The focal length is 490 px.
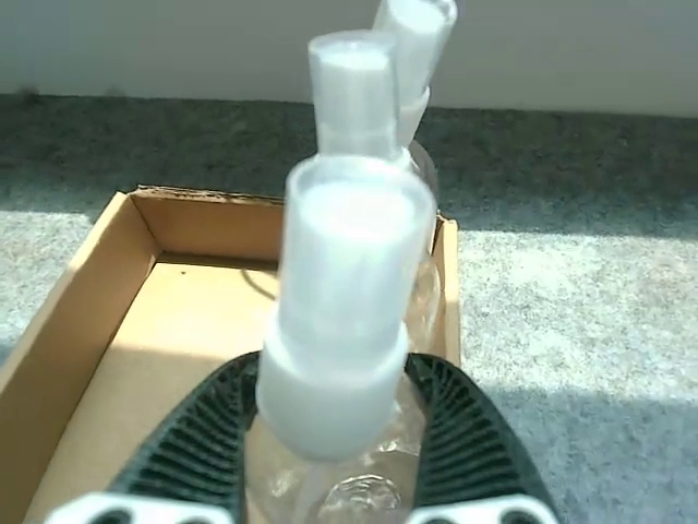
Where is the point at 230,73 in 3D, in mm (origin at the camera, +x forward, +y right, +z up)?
(324, -86, 124)

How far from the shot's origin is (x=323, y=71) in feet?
0.31

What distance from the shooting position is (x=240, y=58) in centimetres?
31.5

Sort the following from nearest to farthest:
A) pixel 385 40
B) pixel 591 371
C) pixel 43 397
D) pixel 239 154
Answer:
pixel 385 40 < pixel 43 397 < pixel 591 371 < pixel 239 154

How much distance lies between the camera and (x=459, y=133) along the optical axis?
31.3 centimetres

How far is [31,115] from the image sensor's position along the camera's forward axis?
0.33 m

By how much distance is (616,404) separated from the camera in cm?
20.0

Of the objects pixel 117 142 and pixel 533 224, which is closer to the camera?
pixel 533 224

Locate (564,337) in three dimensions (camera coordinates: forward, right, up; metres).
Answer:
(0.219, 0.090, -0.033)

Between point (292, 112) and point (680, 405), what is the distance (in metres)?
0.27

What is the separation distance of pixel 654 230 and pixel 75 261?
0.903ft

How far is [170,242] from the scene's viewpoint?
23.9 cm

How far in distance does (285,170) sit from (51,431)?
0.574 ft

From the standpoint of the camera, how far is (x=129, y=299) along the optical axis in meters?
0.23

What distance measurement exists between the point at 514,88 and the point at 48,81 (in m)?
0.31

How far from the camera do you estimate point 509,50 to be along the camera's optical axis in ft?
0.98

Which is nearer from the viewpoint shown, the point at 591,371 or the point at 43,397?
the point at 43,397

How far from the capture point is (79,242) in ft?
0.84

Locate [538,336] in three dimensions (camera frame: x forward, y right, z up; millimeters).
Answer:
(220, 79, -33)

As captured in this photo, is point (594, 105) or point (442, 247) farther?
point (594, 105)

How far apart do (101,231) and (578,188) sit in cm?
24.5

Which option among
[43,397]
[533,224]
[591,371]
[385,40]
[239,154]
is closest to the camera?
[385,40]
